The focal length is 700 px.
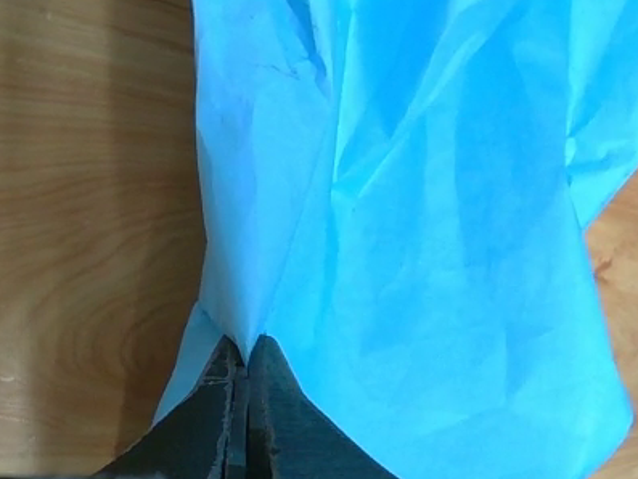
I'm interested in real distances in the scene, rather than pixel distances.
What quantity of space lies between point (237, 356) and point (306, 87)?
62mm

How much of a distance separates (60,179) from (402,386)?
10.6 centimetres

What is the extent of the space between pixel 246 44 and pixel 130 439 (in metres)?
0.111

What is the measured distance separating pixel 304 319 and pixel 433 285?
4.0cm

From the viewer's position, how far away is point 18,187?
156 millimetres

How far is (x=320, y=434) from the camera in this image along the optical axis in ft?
0.299

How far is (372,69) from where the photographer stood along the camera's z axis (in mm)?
188

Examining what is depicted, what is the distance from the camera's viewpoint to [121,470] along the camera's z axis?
0.250ft

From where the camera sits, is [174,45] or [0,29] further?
[174,45]

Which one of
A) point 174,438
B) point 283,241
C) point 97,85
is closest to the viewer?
point 174,438

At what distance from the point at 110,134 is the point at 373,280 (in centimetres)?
8.0

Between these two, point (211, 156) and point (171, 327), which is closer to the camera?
point (211, 156)

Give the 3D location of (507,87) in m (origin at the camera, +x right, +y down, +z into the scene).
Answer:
(0.053, -0.043, 0.207)

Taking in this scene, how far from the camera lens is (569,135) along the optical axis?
0.730 ft

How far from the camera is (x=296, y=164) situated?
0.489 feet

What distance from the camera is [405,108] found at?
19.1 cm

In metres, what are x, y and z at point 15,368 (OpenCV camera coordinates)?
(-0.074, 0.032, 0.162)

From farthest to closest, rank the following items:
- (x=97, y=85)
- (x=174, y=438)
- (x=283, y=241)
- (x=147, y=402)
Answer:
(x=147, y=402), (x=97, y=85), (x=283, y=241), (x=174, y=438)

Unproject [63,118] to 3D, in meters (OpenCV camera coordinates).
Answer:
(-0.061, -0.029, 0.161)

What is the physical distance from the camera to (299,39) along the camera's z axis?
15.5 centimetres

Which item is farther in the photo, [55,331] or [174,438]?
[55,331]

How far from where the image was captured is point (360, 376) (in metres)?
0.191

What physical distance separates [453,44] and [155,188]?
0.293ft
